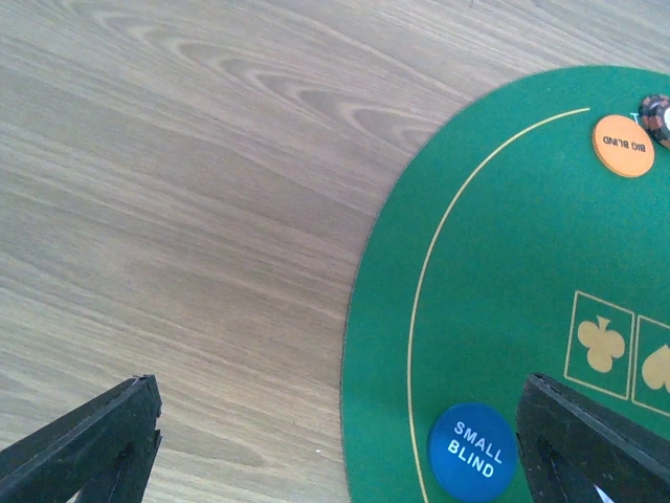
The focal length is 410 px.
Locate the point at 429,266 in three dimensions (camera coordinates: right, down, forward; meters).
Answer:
(0.056, 0.006, 0.241)

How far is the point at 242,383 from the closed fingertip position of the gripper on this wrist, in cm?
12.4

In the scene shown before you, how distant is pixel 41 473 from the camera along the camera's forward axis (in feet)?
0.189

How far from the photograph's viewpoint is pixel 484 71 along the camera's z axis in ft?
0.961

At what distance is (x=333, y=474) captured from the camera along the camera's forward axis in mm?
203

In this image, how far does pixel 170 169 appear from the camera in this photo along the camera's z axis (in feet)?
0.754

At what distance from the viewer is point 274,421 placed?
8.05 inches

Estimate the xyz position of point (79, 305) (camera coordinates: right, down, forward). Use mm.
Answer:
(-126, 25, 202)

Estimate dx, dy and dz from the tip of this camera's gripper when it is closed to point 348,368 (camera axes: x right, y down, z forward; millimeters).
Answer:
(7, 25, 121)

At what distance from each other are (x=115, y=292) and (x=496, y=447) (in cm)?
21.3

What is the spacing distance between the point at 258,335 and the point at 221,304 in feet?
0.083

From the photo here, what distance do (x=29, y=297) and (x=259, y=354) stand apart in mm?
116

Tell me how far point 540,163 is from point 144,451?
0.925ft

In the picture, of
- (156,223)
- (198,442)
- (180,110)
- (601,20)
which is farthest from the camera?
(601,20)

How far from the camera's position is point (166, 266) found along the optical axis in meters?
0.215

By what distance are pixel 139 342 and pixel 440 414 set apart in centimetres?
16.0

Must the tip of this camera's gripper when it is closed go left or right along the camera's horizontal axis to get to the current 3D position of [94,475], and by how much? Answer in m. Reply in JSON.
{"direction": "left", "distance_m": 0.044}

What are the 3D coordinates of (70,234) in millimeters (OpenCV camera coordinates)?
(-136, -11, 211)

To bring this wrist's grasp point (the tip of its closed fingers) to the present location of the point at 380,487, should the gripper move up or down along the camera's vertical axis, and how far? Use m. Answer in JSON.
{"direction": "down", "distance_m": 0.081}

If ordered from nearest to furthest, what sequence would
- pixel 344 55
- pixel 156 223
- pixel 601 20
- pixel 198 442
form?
pixel 198 442 → pixel 156 223 → pixel 344 55 → pixel 601 20

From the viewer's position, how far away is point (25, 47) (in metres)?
0.234

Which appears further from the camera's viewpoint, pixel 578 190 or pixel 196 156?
pixel 578 190

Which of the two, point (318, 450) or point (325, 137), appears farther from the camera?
point (325, 137)

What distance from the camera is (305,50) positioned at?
269 millimetres

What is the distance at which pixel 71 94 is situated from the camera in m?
0.231

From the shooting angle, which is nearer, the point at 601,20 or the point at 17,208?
the point at 17,208

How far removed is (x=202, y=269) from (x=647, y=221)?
0.967 ft
